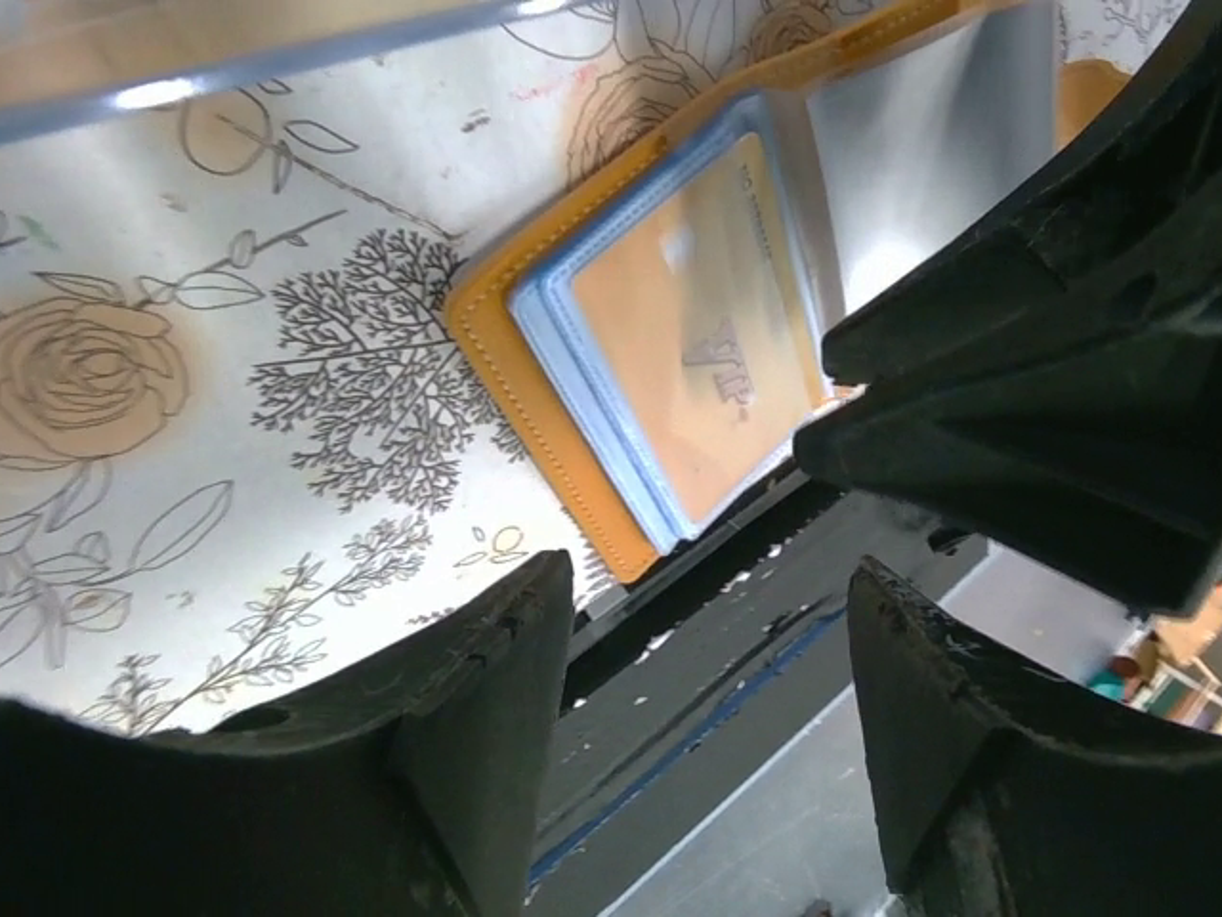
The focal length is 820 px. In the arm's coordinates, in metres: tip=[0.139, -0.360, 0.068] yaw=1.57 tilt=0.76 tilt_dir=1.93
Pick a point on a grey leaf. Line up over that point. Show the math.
Grey leaf: at (191, 516)
Spot straight below the gripper: (545, 445)
Gap right in the picture ≈ -0.067 m
Gap up in the picture ≈ 0.013 m, after correcting for the viewing angle (in raw pixels, the point is below the landing spot)
Picture right, in the arm's axes = (cos(yaw), sin(yaw)) = (cos(1.57), sin(1.57)) = (0.001, 1.000)
Picture up, in the arm's axes = (-sin(yaw), cos(yaw)) = (-1.000, 0.001)
Move = gap right × picture right + gap up × picture up = -0.067 × (0.001, 1.000) + 0.013 × (-1.000, 0.001) = (-0.013, -0.067) m
Target = tip + move = (0.139, -0.360) + (-0.013, -0.067) = (0.126, -0.427) m
Distance to move = √((-0.013)² + (-0.067)²) = 0.068 m
Already lined up (within 0.02 m)? 0.068 ≥ 0.02, so no
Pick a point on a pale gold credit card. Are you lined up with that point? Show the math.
Pale gold credit card: at (686, 295)
Spot straight below the gripper: (545, 445)
Gap right in the picture ≈ 0.035 m
Gap up in the picture ≈ 0.027 m
Picture right, in the arm's axes = (cos(yaw), sin(yaw)) = (cos(1.57), sin(1.57)) = (0.001, 1.000)
Picture up, in the arm's axes = (-sin(yaw), cos(yaw)) = (-1.000, 0.001)
Move = gap right × picture right + gap up × picture up = 0.035 × (0.001, 1.000) + 0.027 × (-1.000, 0.001) = (-0.027, 0.035) m
Target = tip + move = (0.139, -0.360) + (-0.027, 0.035) = (0.112, -0.325) m
Distance to move = √((-0.027)² + 0.035²) = 0.044 m
Lined up (within 0.02 m)? 0.044 ≥ 0.02, so no
